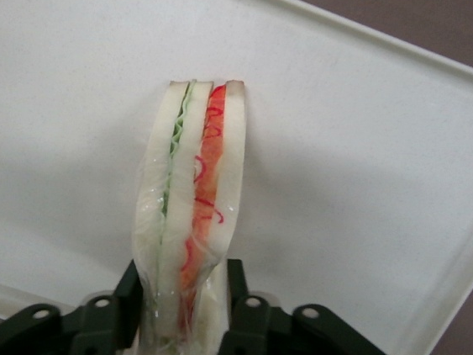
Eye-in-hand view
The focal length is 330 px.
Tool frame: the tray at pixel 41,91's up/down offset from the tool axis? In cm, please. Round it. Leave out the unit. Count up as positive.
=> 9
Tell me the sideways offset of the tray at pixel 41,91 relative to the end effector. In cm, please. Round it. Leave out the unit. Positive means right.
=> -10
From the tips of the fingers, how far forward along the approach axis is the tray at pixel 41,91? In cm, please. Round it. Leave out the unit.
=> 6
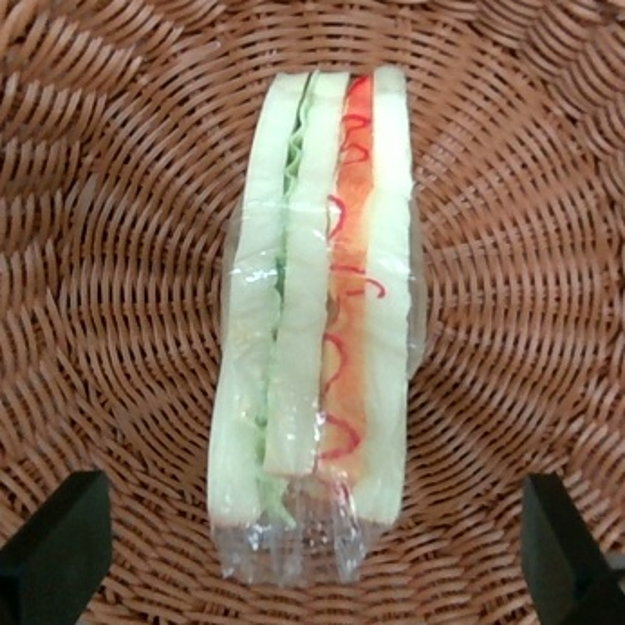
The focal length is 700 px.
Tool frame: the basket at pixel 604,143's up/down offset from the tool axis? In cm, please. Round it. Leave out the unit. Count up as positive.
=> 8
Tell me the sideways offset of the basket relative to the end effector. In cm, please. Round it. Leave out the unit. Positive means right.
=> 10
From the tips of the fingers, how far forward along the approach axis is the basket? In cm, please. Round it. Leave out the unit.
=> 11
